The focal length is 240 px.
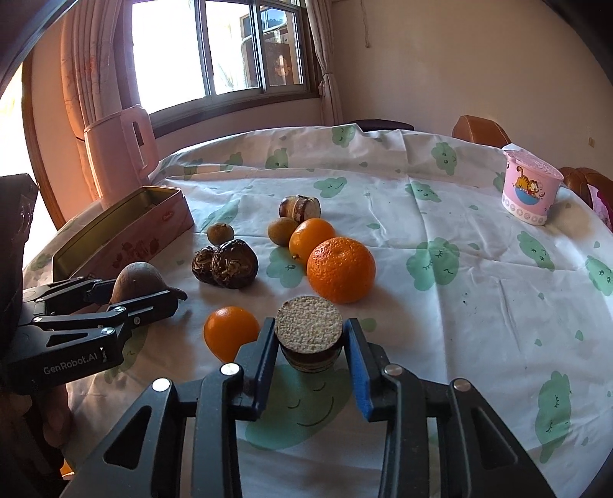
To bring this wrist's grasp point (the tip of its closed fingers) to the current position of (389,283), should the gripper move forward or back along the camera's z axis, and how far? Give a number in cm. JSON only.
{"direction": "forward", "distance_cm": 3.7}

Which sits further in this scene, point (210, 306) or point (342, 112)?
point (342, 112)

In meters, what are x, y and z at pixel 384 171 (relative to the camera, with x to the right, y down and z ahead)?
(0.116, -0.142, 0.329)

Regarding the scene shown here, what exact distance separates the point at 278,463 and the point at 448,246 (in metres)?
0.21

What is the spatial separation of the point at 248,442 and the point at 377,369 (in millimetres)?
78

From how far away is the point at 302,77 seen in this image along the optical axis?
169.2 centimetres

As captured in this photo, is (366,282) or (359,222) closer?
(366,282)

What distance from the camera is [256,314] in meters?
0.16

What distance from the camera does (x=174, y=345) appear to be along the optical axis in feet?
0.46

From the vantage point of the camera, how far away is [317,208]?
0.23 metres

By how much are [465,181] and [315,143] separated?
25.8cm

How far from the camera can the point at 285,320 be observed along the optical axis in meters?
0.11

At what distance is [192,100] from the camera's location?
1.03 m

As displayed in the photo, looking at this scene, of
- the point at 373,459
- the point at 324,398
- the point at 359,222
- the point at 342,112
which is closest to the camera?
the point at 373,459

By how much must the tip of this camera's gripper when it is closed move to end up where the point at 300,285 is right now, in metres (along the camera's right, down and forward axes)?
(-0.007, -0.020, 0.044)

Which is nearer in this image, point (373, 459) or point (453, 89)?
point (373, 459)

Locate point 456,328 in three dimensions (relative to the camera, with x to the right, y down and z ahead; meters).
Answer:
(0.097, 0.043, 0.129)

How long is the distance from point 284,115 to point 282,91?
25.7cm

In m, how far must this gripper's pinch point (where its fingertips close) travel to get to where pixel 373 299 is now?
0.05

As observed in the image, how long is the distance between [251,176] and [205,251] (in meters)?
0.23

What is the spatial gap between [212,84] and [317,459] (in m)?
1.70

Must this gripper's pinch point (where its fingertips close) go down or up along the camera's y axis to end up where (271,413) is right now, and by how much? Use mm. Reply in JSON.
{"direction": "down", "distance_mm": 42}

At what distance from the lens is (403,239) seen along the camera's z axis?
0.20 metres

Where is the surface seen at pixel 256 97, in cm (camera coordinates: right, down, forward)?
(-38.9, -122.1, 137.9)

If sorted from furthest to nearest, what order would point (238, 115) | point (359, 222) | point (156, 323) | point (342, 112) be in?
1. point (342, 112)
2. point (238, 115)
3. point (359, 222)
4. point (156, 323)

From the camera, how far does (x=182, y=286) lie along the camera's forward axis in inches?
7.24

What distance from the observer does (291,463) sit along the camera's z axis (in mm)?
82
